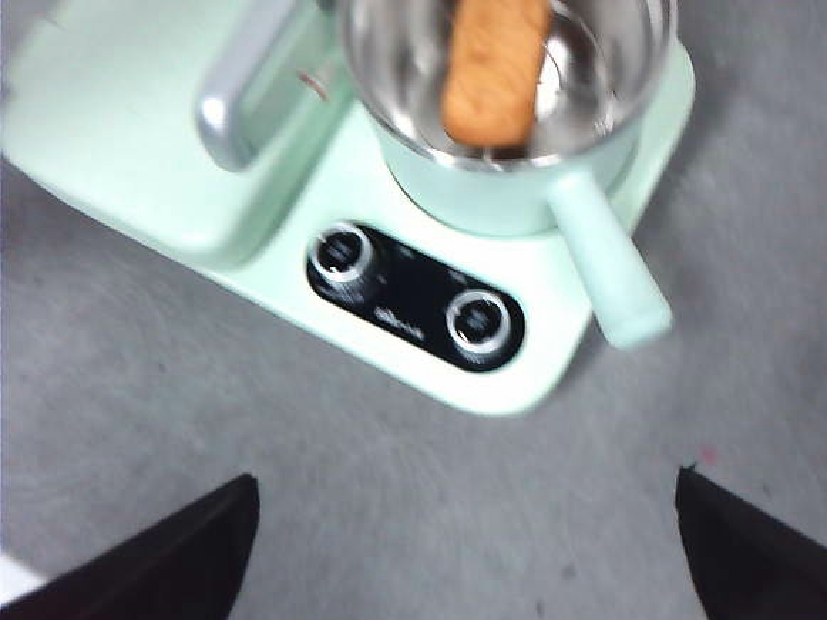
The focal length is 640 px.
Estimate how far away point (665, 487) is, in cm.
38.3
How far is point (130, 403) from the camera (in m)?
0.415
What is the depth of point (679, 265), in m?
0.415
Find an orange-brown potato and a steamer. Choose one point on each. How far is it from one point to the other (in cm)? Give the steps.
Orange-brown potato: at (496, 67), depth ~ 29.7 cm
Steamer: at (491, 196), depth ~ 31.1 cm
Difference in the image plane ~ 5.6 cm
Depth difference = 31.1 - 29.7 = 1.4 cm
Distance = sqrt(difference in the image plane**2 + depth difference**2) = sqrt(5.6**2 + 1.4**2) = 5.8 cm
